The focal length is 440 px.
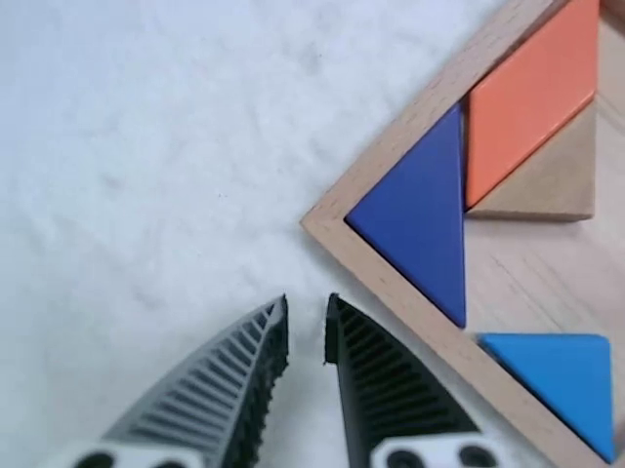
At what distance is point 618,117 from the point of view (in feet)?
0.420

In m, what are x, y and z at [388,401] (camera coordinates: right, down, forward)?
(0.015, 0.033, 0.087)

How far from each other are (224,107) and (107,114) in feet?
0.137

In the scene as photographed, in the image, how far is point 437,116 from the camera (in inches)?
5.12

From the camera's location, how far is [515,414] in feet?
0.408

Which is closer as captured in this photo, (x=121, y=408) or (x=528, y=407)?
(x=528, y=407)

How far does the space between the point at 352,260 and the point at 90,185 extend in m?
0.094

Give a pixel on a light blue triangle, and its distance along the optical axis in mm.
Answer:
[562,374], 123 mm

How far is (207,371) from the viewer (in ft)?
0.319

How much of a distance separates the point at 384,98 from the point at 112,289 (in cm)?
10.9

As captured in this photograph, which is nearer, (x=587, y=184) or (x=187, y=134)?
(x=587, y=184)

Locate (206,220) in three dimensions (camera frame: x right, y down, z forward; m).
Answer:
(-0.035, -0.005, 0.146)

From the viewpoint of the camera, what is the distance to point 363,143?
140mm

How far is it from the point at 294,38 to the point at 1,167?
11.4 centimetres

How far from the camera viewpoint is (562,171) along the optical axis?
124mm

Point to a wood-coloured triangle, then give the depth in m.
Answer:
(547, 186), 0.124 m

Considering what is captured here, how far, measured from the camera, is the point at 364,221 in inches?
5.16

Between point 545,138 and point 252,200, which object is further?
point 252,200

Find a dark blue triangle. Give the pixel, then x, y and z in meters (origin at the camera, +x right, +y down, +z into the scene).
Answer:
(419, 214), at (0.031, -0.006, 0.129)

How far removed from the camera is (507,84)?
126 mm
